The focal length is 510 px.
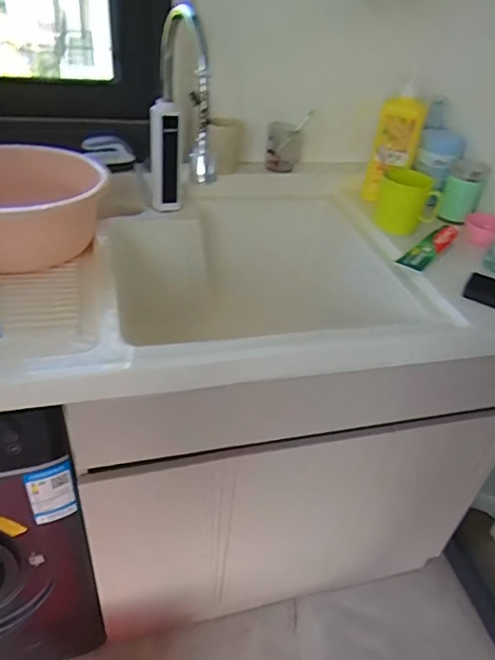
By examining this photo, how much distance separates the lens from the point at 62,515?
843mm

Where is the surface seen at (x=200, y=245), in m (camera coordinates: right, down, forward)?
(-0.103, -0.186, 1.114)

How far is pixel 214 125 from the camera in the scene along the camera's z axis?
111.5 centimetres

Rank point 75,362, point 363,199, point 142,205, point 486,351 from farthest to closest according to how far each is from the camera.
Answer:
point 363,199
point 142,205
point 486,351
point 75,362

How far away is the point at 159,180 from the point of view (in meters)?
1.036

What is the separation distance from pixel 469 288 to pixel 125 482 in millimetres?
695

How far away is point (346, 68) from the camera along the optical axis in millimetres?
1012

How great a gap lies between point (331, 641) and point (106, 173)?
1258 mm

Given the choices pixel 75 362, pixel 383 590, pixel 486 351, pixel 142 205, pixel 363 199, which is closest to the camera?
pixel 75 362

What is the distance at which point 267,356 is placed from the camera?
738 millimetres

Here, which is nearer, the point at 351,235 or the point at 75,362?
the point at 75,362

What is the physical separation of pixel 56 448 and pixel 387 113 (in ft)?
2.886

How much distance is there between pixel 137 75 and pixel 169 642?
1.360 metres

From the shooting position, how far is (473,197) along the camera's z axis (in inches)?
44.44

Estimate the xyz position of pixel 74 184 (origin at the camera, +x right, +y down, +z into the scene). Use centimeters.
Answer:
(-31.5, -26.5, 92.3)

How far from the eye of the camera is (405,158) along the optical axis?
43.27 inches

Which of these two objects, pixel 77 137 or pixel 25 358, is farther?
pixel 77 137

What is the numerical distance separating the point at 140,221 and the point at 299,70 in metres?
0.493

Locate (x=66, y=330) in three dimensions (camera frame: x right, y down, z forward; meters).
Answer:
(-0.268, 0.001, 0.751)

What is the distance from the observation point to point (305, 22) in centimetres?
101.4

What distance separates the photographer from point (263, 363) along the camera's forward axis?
2.411 feet

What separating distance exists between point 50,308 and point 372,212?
751mm

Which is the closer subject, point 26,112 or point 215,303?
point 26,112
